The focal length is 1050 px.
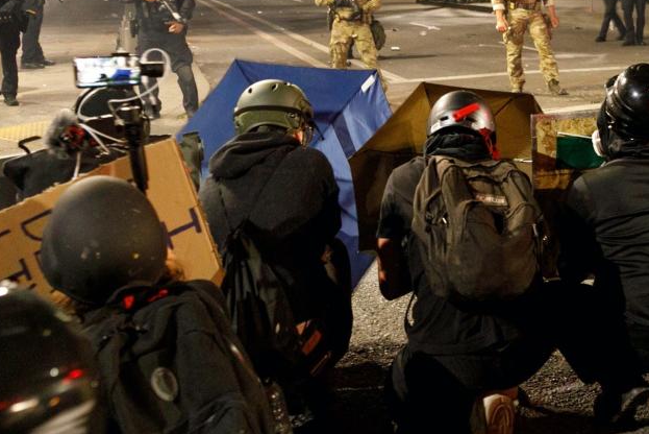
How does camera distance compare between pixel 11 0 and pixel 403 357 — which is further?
pixel 11 0

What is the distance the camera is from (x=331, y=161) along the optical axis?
4.99m

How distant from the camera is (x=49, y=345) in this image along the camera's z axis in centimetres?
124

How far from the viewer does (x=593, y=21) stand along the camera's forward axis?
22.1 m

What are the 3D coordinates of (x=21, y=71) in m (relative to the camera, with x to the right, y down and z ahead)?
(-4.53, -2.19, 16.16)

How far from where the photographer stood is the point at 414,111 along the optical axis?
14.8 ft

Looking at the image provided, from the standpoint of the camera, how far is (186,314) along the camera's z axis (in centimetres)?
234

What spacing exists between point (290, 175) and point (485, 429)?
113cm

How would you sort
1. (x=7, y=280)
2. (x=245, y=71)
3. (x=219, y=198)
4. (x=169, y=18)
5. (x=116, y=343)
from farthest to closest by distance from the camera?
(x=169, y=18) → (x=245, y=71) → (x=219, y=198) → (x=7, y=280) → (x=116, y=343)

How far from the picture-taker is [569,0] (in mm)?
29787

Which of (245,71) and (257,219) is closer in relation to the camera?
(257,219)

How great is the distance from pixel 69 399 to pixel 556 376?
3.69 metres

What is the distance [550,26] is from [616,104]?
839 cm

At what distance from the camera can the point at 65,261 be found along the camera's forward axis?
2.34m

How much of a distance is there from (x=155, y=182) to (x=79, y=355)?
2.27 meters

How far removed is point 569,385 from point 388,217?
4.19 feet

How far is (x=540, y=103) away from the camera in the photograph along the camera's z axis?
11531 mm

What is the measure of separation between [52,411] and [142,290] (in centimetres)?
118

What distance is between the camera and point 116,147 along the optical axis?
3.84m

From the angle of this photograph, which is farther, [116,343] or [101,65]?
[101,65]

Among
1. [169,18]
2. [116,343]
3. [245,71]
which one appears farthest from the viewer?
[169,18]

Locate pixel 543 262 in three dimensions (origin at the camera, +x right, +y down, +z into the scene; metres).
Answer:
(0.84, 0.17, 3.95)

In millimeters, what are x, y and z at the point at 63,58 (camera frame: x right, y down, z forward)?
(-4333, -2640, 17864)
